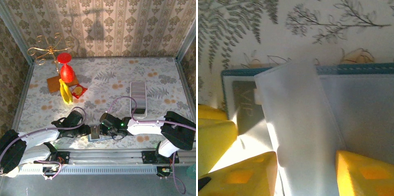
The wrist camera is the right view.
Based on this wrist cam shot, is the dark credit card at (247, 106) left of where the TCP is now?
yes
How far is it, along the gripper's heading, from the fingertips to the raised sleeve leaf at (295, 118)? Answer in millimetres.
around 16 mm
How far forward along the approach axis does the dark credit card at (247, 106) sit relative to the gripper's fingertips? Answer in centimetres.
around 3.8 cm
